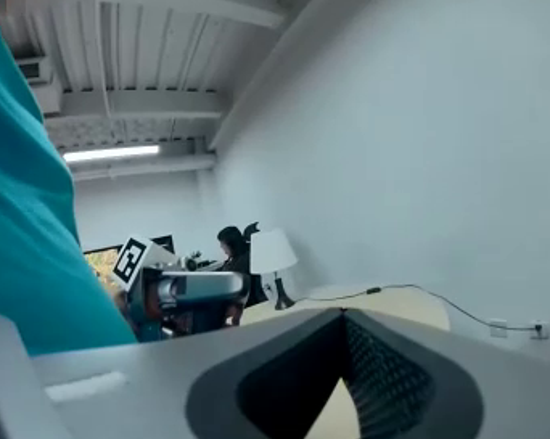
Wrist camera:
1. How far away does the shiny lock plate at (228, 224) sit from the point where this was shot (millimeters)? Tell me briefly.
No shiny lock plate in view, so I can't say.
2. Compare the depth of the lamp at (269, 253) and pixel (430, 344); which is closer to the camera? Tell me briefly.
Pixel (430, 344) is in front.
